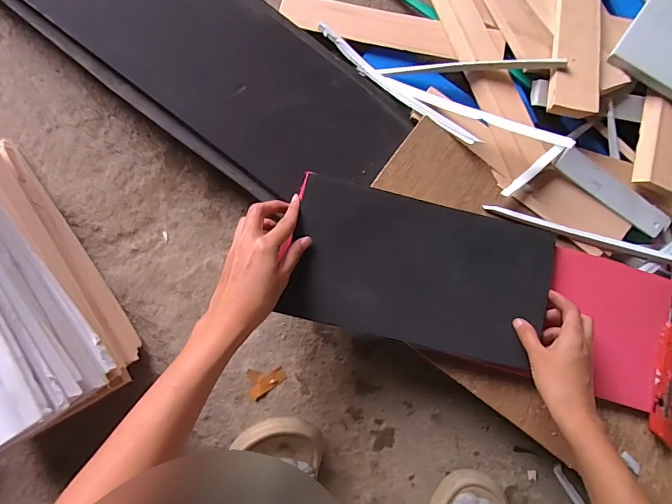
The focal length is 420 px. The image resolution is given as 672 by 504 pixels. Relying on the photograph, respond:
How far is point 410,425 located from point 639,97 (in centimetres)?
49.7

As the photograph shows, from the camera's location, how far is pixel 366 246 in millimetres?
455

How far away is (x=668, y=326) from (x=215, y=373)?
48.5 centimetres

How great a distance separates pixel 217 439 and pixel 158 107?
39.1cm

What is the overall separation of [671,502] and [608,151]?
0.420m

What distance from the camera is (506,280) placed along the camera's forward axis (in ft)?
1.483

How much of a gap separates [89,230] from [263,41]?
0.304 meters

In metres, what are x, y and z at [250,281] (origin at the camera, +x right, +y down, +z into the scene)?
(-0.076, 0.027, 0.382)

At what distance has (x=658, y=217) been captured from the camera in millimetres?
467

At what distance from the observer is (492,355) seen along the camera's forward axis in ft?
1.447

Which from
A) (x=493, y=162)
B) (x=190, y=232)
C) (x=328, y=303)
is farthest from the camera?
(x=190, y=232)

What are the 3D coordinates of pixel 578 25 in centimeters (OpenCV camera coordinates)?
(29.0, -27.1, 48.9)

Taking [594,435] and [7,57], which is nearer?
[594,435]

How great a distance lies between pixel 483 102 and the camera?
0.505 m

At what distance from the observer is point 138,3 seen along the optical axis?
0.484m

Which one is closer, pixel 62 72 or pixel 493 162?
pixel 493 162

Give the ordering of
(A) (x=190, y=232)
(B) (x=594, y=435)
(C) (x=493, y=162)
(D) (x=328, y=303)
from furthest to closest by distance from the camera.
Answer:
(A) (x=190, y=232), (C) (x=493, y=162), (D) (x=328, y=303), (B) (x=594, y=435)

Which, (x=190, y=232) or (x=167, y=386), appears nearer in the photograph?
(x=167, y=386)

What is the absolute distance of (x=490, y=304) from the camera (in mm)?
450

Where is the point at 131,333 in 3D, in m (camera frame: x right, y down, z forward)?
(-0.234, 0.094, 0.499)

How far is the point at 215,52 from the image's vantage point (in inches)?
19.13

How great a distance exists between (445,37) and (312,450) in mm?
524

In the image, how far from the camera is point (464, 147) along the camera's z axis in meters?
0.482
